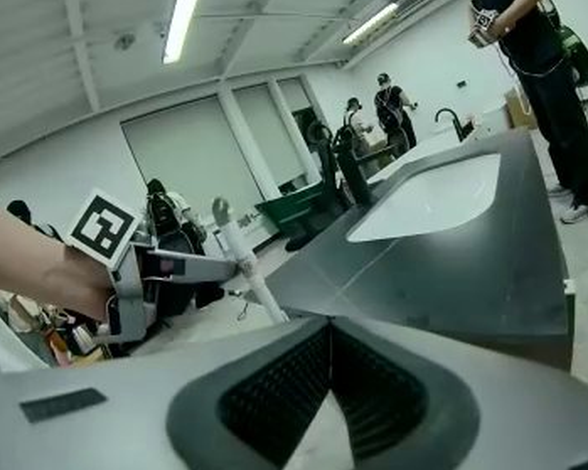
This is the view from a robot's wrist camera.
[request] Which lies at a shorter distance from the camera: the point at [304, 132] or the point at [374, 368]?
[reply] point at [374, 368]
[request] Work out how far the point at [182, 41] is from the camera's viewpoint. Give it in cm. Number only.
[reply] 201.6
[request] If I'm looking through this camera, how far away is the point at [425, 267]? Give it in cm. Number only.
[reply] 28.4
[request] Guess how far the point at [373, 278] is from the lens. Give it in cm. Number only.
[reply] 32.6
[request] Is it the case that the point at [287, 29] lies farther from the camera than the point at [416, 283]? Answer yes or no.
[reply] Yes
[request] Could you work out the distance between the point at [182, 41] and the point at [287, 29]? Give it in cm. Number only.
[reply] 181.9
